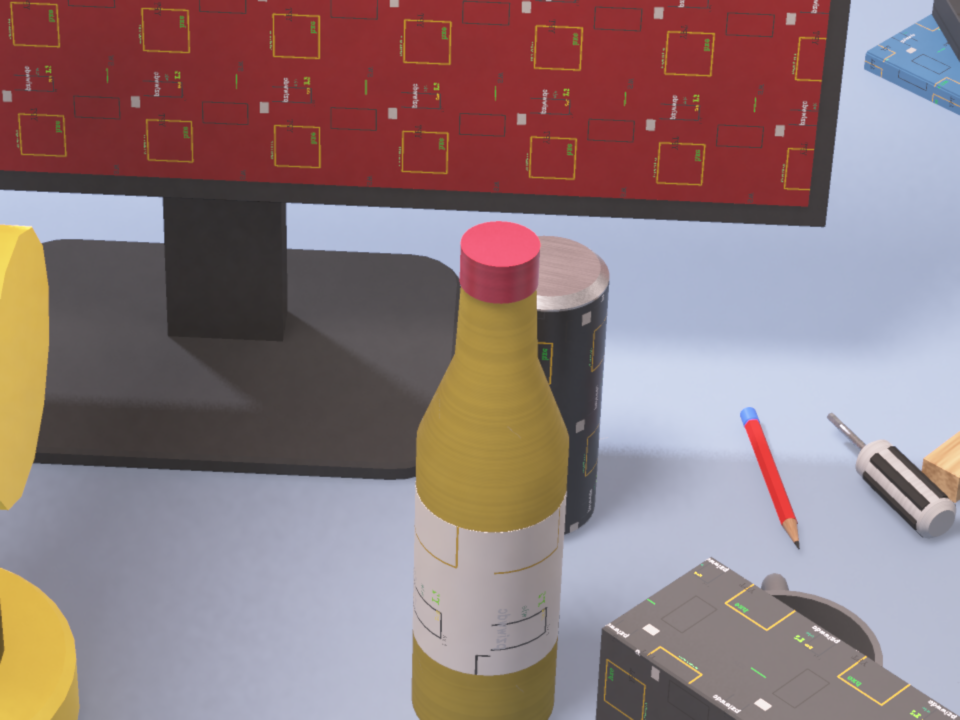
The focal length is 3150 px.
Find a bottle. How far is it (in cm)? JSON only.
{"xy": [490, 501], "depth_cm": 122.0}
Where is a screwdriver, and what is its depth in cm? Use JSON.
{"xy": [901, 484], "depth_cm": 141.2}
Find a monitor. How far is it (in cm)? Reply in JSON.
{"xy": [365, 133], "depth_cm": 141.8}
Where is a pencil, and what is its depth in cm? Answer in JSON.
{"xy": [770, 473], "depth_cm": 143.6}
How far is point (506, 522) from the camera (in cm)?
122.7
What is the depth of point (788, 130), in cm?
140.8
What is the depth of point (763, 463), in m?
1.443
